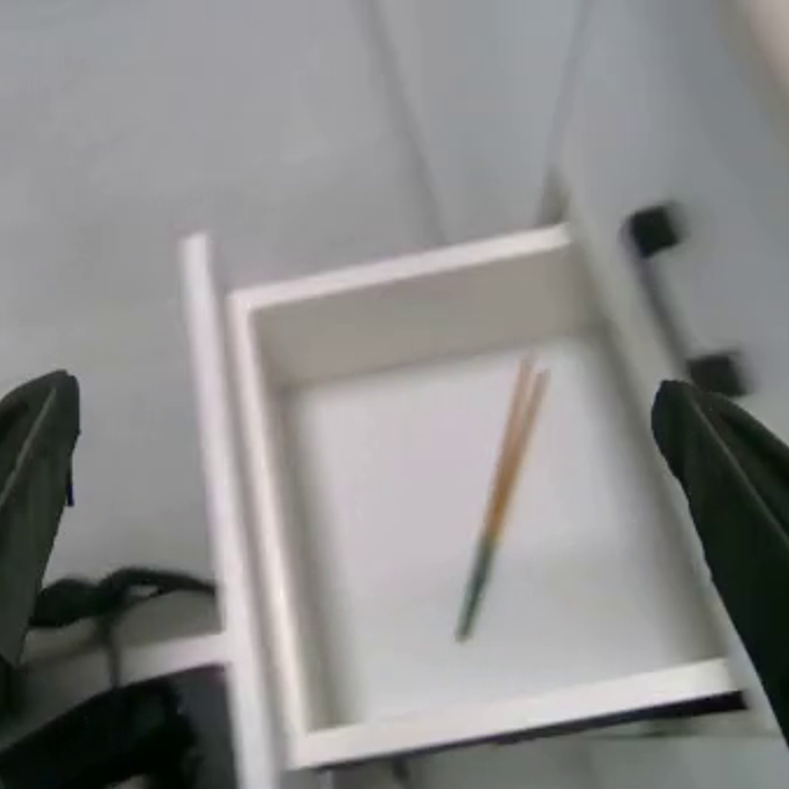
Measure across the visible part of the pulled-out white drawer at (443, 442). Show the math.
True span ≈ 31.9 cm
Endpoints: (413, 254), (492, 736)
Span in the image = √((492 − 413)² + (736 − 254)²) = 488 px
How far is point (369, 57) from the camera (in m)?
1.26
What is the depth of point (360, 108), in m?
1.21
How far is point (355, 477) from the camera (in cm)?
61.7
